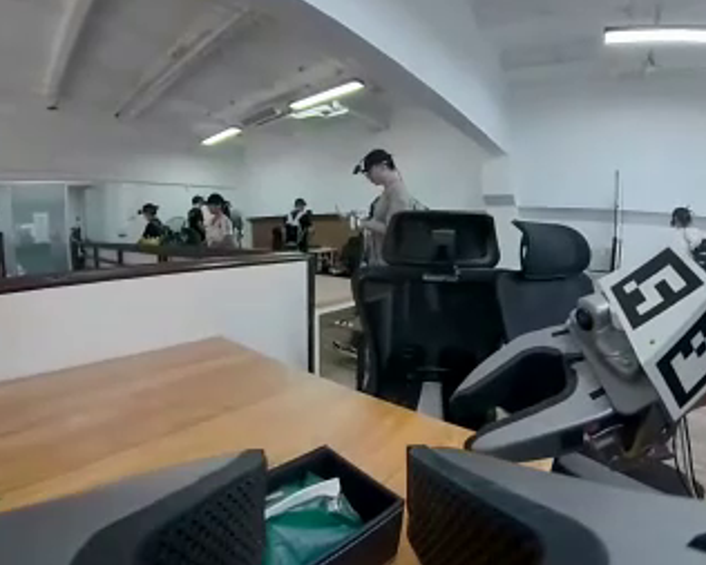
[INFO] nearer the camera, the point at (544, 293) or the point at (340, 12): The point at (544, 293).
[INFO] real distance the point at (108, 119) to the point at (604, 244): 7.71 m.
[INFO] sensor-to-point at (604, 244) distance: 3.43 m.
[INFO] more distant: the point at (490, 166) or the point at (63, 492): The point at (490, 166).
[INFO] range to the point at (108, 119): 4.72 m.
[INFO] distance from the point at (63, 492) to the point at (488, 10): 4.34 m.
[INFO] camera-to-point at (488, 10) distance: 2.78 m.
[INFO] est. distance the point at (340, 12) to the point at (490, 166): 3.17 m.
